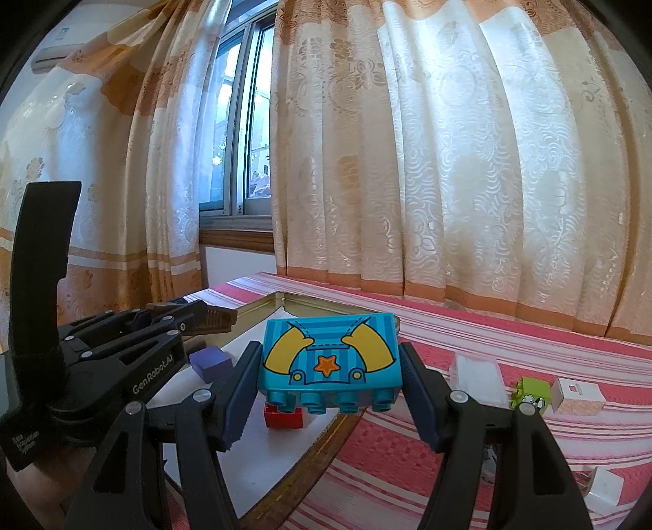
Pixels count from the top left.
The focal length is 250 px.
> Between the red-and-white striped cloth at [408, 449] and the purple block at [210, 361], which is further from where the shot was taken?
The purple block is further.
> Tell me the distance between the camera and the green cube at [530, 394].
The camera is 0.172 m from the green cube at [530, 394].
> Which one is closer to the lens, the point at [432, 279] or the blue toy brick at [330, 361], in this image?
The nearer one is the blue toy brick at [330, 361].
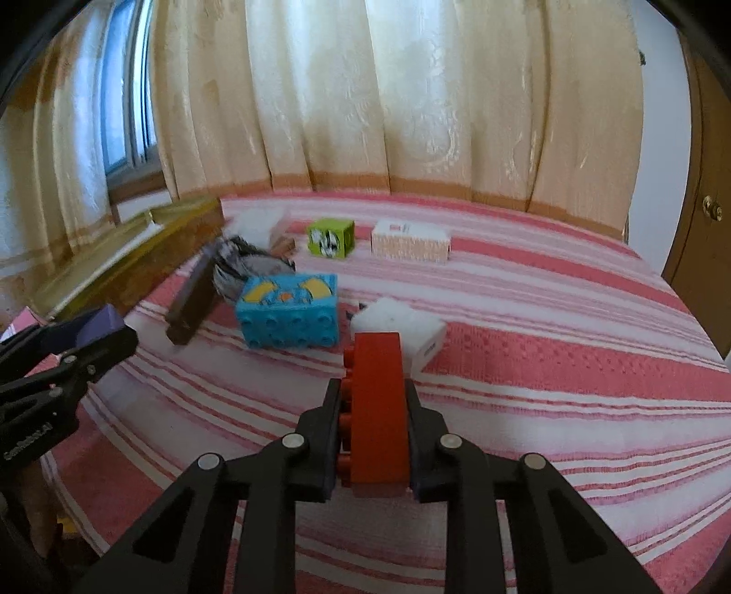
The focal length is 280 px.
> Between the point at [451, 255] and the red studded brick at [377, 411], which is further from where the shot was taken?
The point at [451, 255] is further.
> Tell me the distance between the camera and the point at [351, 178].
The camera is 0.484 m from the point at [351, 178].
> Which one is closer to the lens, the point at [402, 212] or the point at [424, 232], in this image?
The nearer one is the point at [424, 232].
